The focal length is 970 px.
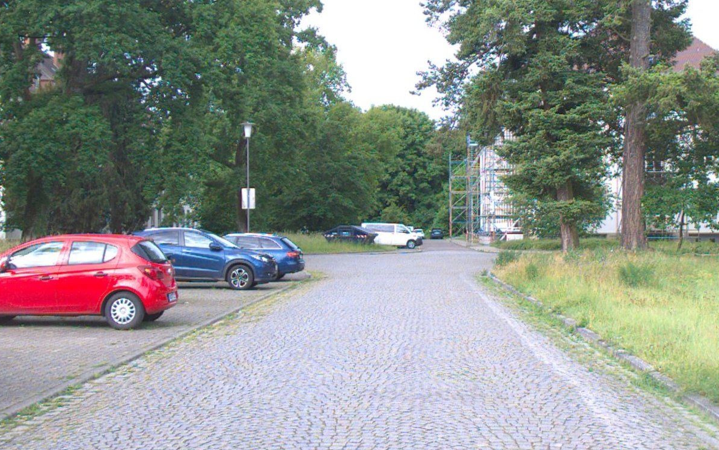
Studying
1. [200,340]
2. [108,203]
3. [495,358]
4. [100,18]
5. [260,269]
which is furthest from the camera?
[108,203]

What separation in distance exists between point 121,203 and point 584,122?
3669cm

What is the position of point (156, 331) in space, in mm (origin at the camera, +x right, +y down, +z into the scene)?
(-3388, 1699, 16532)

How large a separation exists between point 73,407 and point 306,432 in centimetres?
317

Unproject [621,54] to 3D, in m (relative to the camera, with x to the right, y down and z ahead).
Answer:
(11.17, -6.94, 40.68)

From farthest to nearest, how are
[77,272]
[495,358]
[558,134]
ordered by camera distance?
[558,134], [77,272], [495,358]

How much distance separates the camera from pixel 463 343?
1334 cm

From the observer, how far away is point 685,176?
120ft

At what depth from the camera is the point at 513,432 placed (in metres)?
7.35

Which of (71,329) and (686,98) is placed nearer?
(71,329)

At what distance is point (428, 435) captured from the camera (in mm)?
7355

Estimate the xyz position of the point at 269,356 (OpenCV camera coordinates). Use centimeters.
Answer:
(-112, 156, 1222)

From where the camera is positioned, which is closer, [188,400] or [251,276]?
[188,400]

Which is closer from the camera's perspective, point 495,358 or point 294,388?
point 294,388

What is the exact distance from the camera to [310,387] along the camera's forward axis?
382 inches

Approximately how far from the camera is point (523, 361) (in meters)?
11.5

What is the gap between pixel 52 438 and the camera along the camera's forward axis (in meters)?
7.97

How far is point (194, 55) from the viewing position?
4573cm

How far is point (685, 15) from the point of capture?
1517 inches

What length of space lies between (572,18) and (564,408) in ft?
97.4

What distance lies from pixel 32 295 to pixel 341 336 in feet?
17.5

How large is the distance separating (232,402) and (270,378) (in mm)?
1499

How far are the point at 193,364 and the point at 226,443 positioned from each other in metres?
4.87
